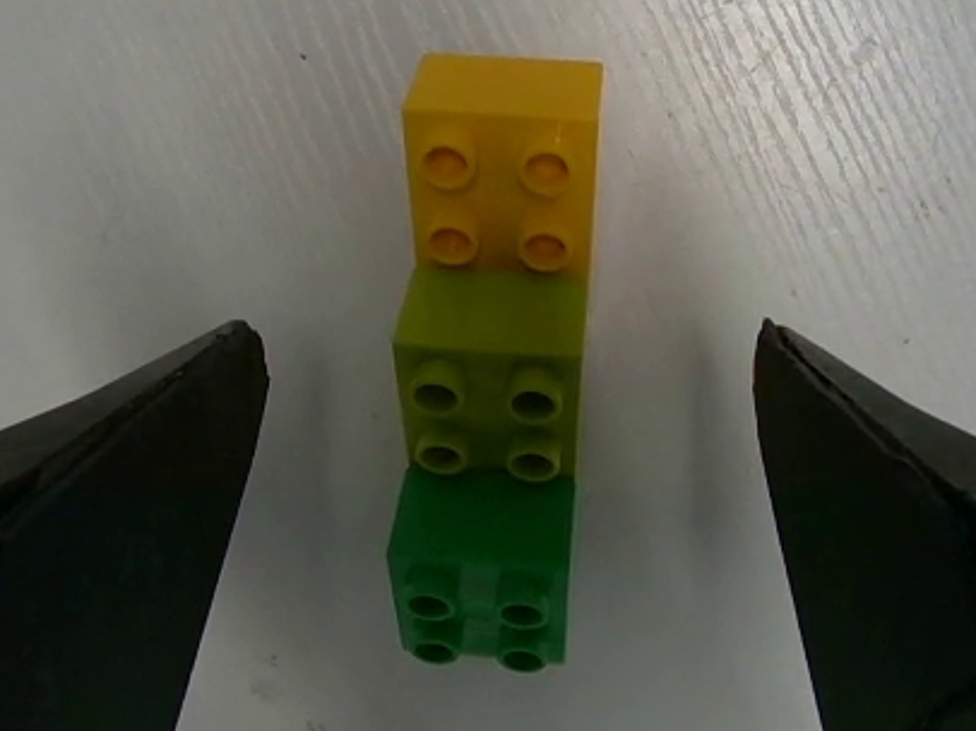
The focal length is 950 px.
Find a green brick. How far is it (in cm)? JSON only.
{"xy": [479, 554], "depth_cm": 16.0}
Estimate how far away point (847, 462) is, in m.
0.107
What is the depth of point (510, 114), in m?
0.149
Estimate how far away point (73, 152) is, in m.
0.203
